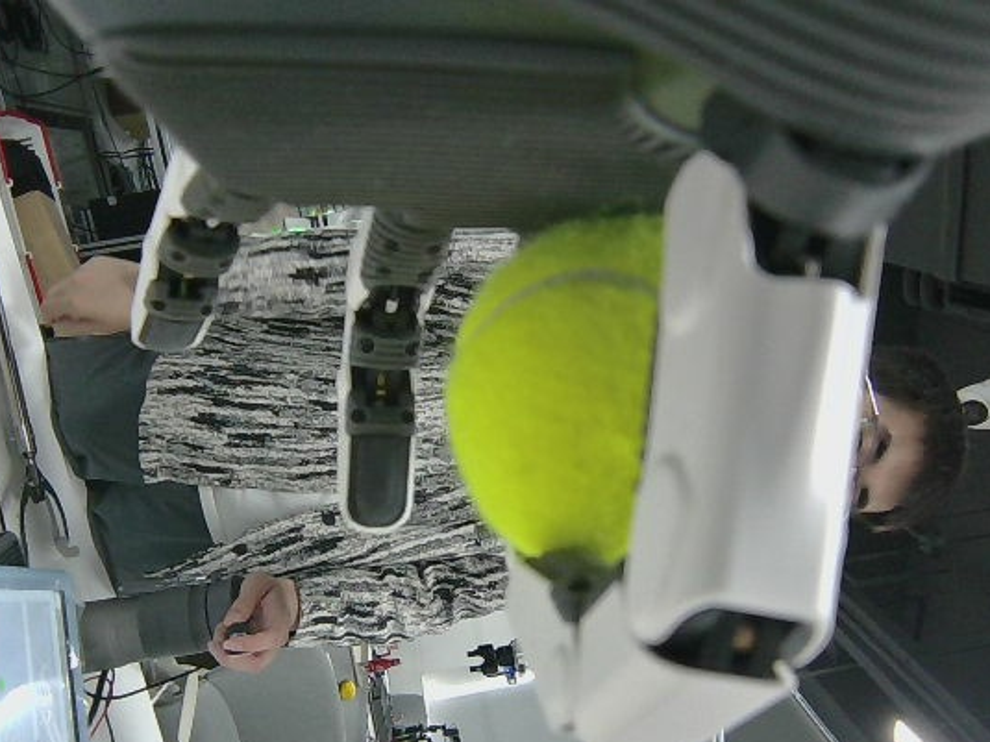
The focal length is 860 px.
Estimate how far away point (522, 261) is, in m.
0.11
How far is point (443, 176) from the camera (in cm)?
9.6
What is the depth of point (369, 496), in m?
0.23
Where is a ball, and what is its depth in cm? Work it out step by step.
Position in the image: (550, 369)
Opposite edges: (530, 557), (564, 224)
Apparent size = √((564 - 530)² + (557 - 224)²) = 335 px
True size ≈ 4.3 cm
Depth = focal length × true size / apparent size = 860 × 4.3 / 335 = 11.0 cm
